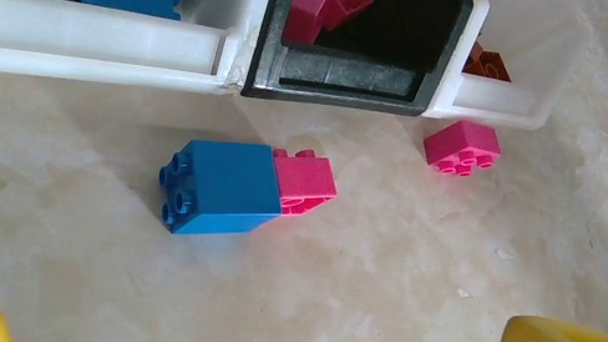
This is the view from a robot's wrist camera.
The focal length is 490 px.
<question>If the pink lego near <465, 146> were moved to the other side of the blue lego near <218, 184>, which way would it travel in the picture, left or right?</question>
<answer>left</answer>
<question>Which way should I push the blue lego near <218, 184> to get it closer to the pink lego near <465, 146>: right or left, from the camera's view?</question>
<answer>right</answer>
